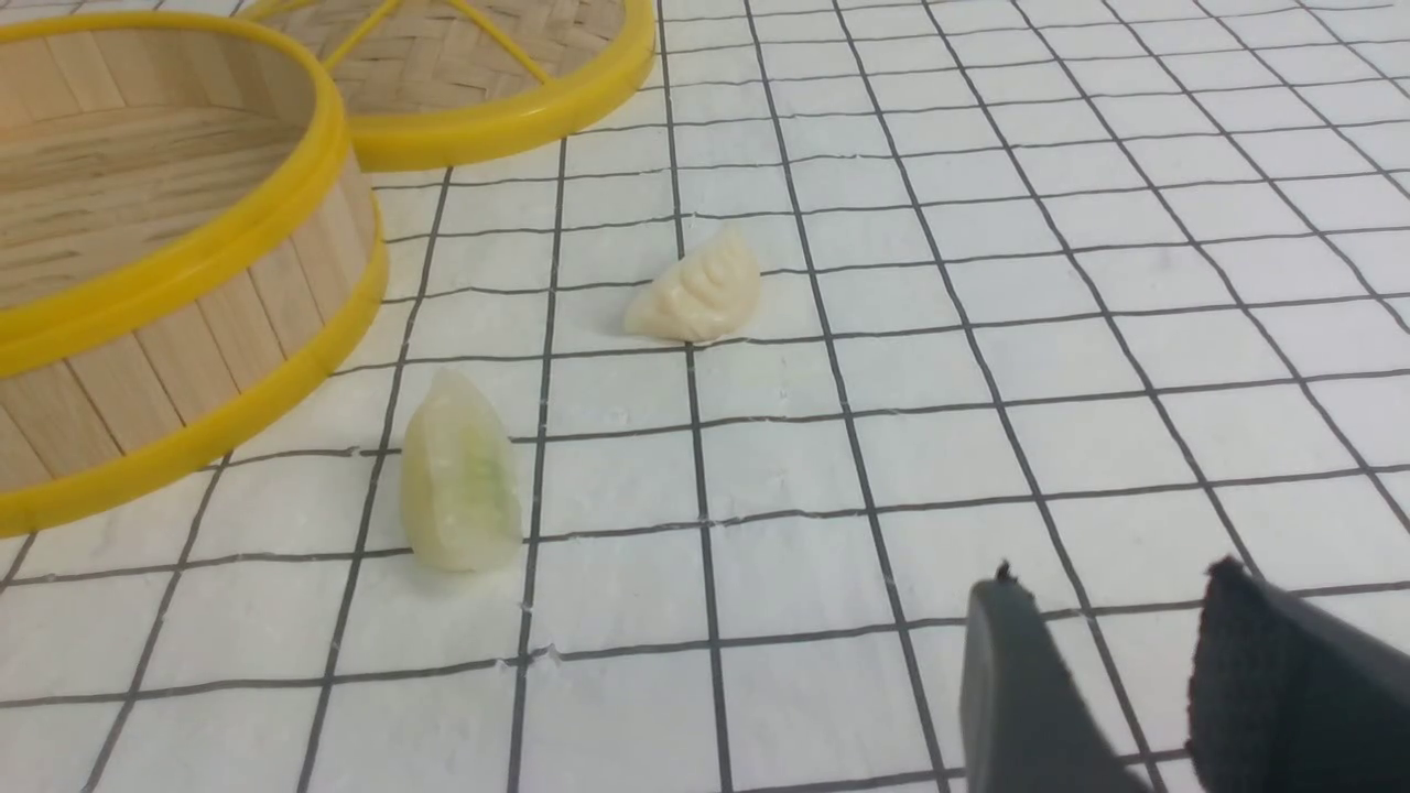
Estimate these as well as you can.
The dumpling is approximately 1.3 inches in width.
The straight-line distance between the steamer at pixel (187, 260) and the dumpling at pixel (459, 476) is 3.9 inches.
